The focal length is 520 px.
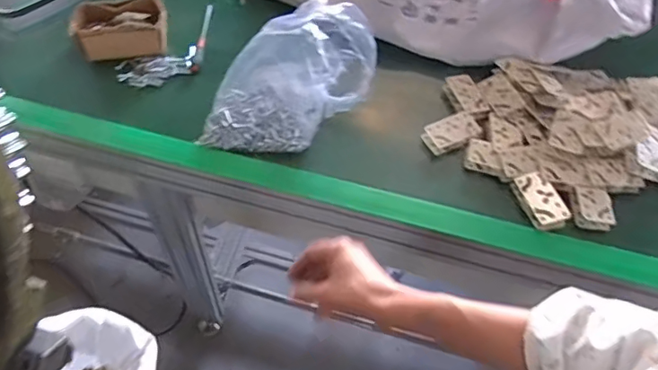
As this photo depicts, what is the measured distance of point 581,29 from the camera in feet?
2.841

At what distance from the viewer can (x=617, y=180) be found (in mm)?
761

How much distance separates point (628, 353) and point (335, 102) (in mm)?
420

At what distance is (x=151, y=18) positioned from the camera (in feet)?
2.767

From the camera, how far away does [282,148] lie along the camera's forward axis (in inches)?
29.94

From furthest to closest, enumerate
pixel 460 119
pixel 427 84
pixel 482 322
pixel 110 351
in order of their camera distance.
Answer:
pixel 427 84, pixel 460 119, pixel 110 351, pixel 482 322

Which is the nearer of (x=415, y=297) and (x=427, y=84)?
(x=415, y=297)

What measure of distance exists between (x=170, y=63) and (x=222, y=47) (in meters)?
0.093

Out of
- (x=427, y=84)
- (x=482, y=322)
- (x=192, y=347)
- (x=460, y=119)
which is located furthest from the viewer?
(x=192, y=347)

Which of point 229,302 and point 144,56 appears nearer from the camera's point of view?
point 144,56

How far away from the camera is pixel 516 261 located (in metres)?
0.735

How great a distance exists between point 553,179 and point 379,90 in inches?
12.48

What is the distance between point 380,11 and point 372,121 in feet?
0.621

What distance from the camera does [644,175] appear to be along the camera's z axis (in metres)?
0.763

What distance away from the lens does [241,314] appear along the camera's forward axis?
1.407 metres

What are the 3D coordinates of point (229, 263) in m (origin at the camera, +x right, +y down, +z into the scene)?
(-0.274, 0.213, 1.418)

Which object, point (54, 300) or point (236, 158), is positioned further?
point (54, 300)

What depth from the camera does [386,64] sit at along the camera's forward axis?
0.901 meters

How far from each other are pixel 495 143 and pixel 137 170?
54.1cm

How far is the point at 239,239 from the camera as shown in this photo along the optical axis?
143.5cm

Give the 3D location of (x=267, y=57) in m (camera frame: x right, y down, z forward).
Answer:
(-0.086, -0.177, 0.718)

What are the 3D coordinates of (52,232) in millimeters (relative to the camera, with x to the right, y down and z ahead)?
(-773, 132, 1404)

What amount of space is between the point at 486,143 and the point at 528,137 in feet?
0.215
